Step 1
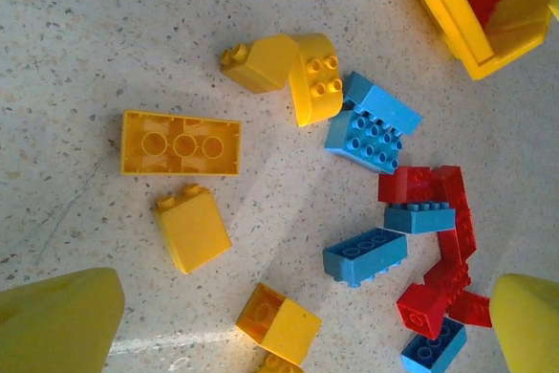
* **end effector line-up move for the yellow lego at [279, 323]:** 1.5 centimeters left, 12.1 centimeters down.
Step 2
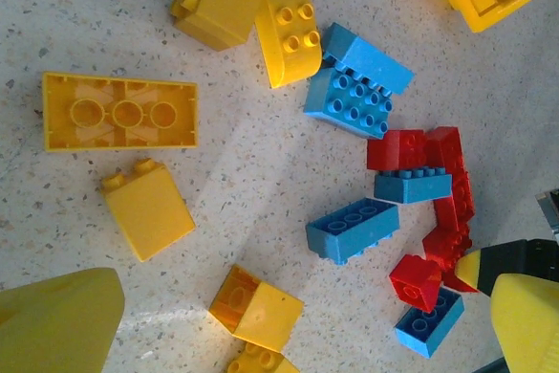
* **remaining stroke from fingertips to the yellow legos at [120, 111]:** 8.8 centimeters.
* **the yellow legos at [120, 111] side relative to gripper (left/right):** Left.
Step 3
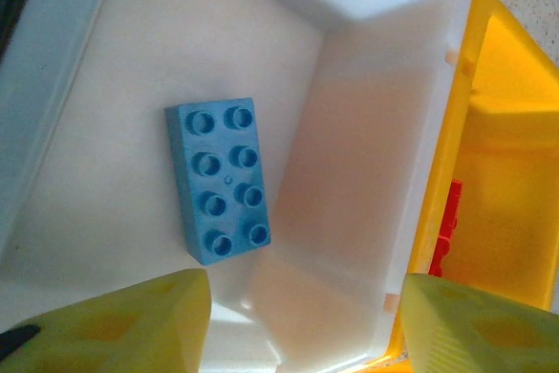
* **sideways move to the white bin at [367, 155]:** 2.4 centimeters right.
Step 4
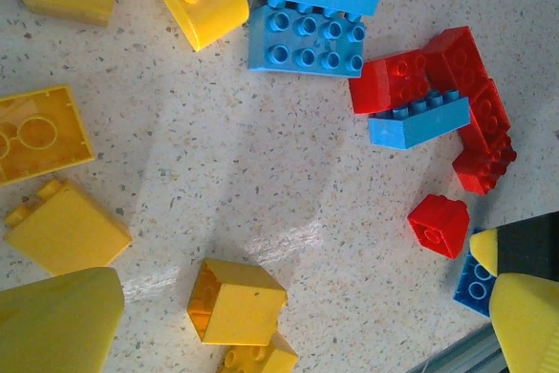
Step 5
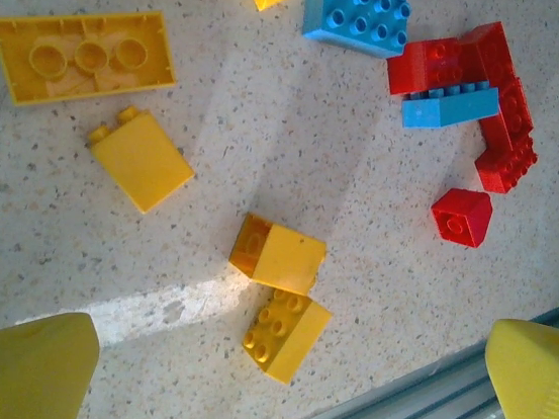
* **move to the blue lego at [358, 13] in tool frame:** 3.7 centimeters right, 6.2 centimeters up, 17.9 centimeters forward.
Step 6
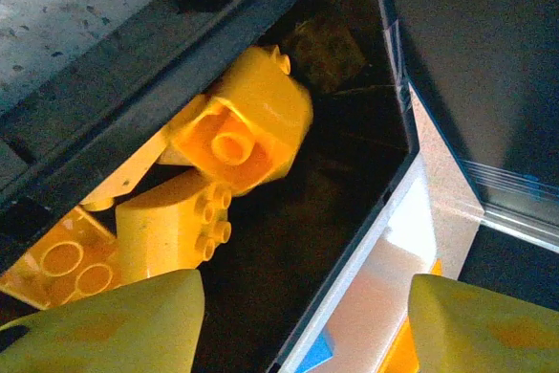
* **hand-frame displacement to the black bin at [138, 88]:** 3.5 centimeters left, 5.0 centimeters up, 0.7 centimeters forward.
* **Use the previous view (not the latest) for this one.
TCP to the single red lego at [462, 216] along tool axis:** 18.1 centimeters.
